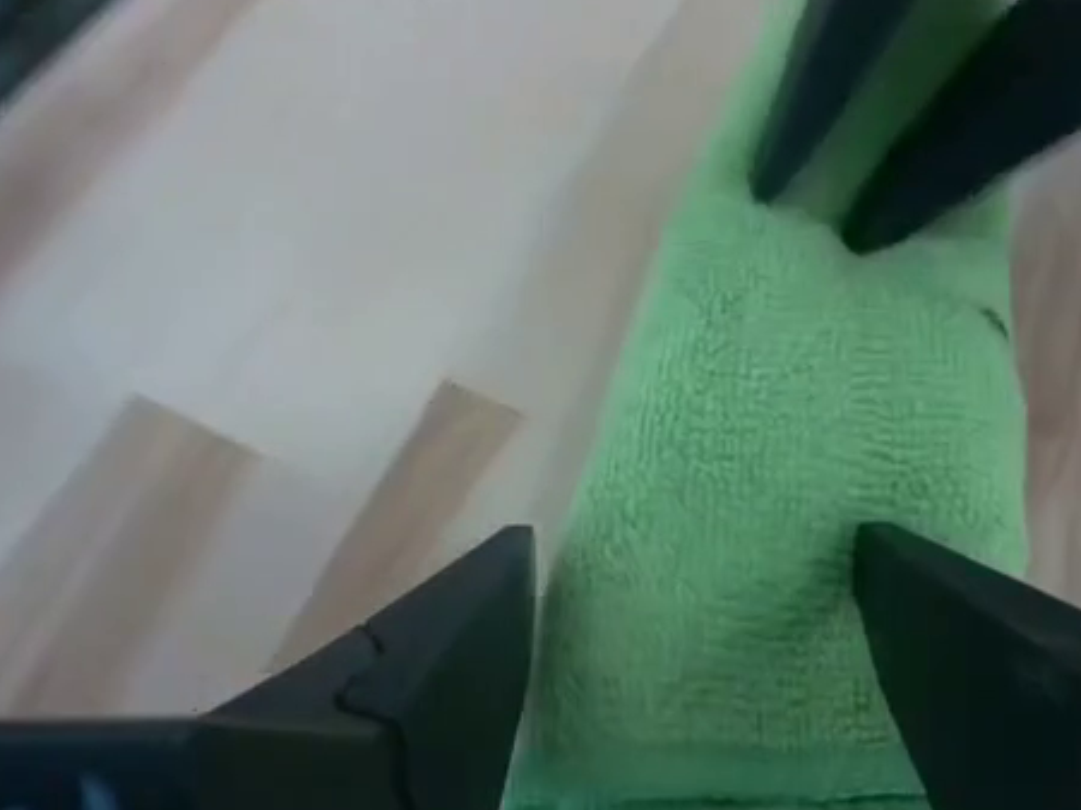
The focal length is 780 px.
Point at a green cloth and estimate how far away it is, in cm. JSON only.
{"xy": [815, 412], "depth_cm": 12.2}
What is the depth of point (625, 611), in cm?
11.1
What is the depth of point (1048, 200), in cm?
17.6
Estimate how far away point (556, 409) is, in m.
0.14
